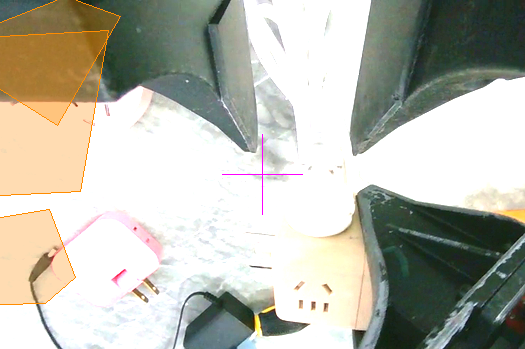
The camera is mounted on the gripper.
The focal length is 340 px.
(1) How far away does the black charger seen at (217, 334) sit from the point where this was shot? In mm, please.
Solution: ~267 millimeters
